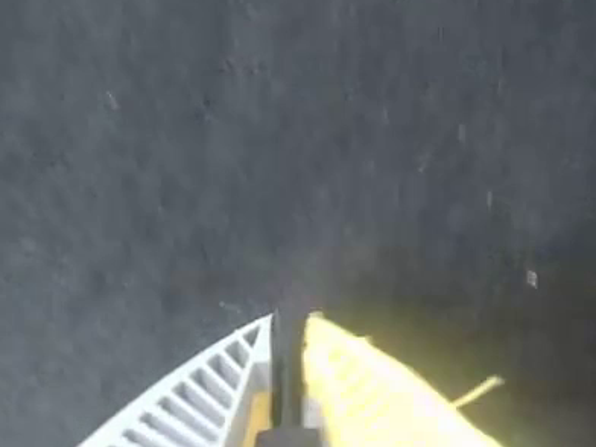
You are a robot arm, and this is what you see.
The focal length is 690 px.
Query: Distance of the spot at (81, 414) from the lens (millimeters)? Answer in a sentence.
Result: Seen from the camera, the spot at (81, 414) lies at a depth of 146 millimeters.
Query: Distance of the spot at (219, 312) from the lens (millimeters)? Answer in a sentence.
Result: Seen from the camera, the spot at (219, 312) lies at a depth of 144 millimeters.
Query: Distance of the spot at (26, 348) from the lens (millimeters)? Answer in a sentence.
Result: Seen from the camera, the spot at (26, 348) lies at a depth of 148 millimeters.
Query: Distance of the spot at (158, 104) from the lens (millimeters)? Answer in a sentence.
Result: Seen from the camera, the spot at (158, 104) lies at a depth of 146 millimeters.
